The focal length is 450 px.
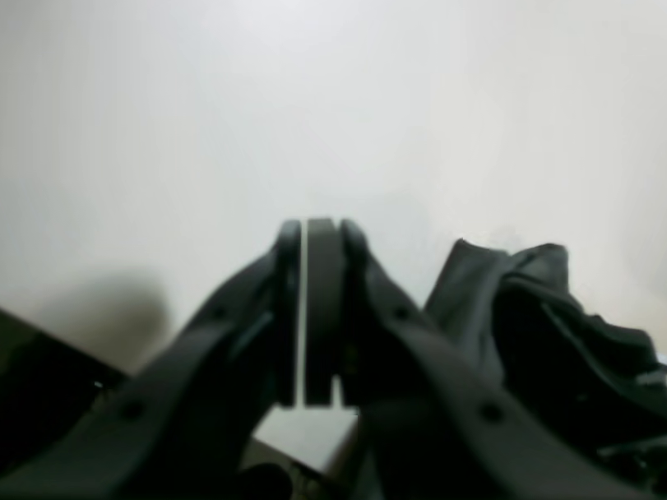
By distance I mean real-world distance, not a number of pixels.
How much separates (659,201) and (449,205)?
219mm

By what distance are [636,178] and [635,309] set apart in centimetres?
11.3

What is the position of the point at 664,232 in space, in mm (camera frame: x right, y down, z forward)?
(255, -13, 355)

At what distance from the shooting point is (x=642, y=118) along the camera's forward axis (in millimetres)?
294

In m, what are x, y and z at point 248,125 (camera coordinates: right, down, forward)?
(-0.030, -0.043, 0.155)

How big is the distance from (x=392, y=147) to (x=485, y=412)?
14.3cm

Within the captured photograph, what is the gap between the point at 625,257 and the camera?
0.332 meters

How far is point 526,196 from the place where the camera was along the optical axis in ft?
0.814

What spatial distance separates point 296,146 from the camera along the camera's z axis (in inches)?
6.57

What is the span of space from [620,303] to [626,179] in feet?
0.327

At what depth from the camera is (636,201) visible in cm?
32.0

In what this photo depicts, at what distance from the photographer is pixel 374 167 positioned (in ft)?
0.618

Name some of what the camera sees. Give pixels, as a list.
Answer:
- crumpled shirt [544, 321]

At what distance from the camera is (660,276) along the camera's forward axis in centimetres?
37.1

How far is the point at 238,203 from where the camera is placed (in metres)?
0.160
